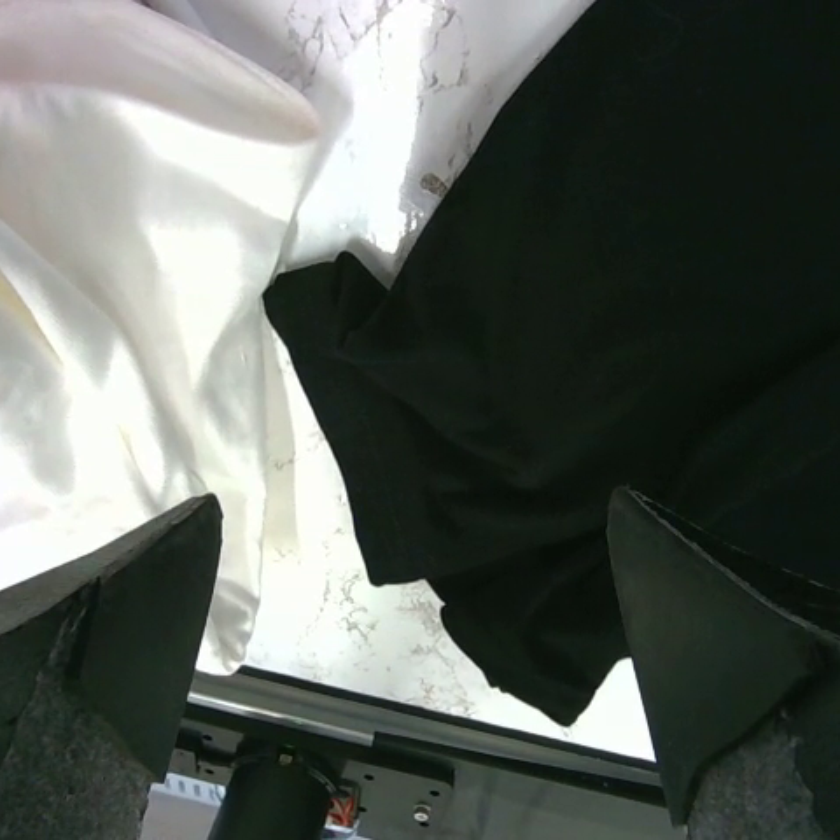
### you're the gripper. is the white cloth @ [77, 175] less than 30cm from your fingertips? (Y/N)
Y.

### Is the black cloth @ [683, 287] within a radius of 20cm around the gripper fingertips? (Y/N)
Y.

